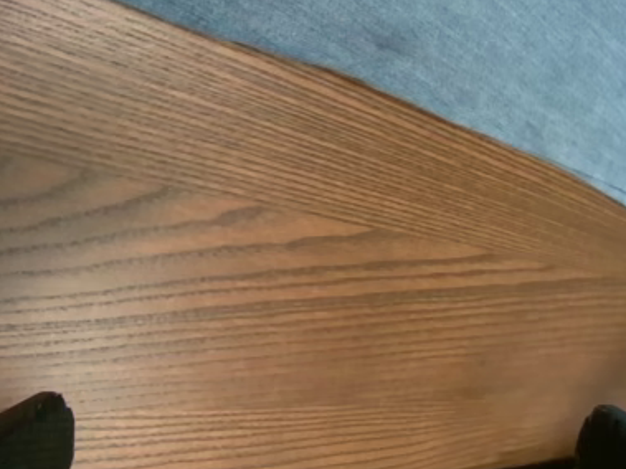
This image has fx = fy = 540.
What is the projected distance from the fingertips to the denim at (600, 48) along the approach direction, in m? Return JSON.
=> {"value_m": 0.279}
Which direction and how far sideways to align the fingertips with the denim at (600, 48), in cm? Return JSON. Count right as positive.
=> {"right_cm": 16.9}
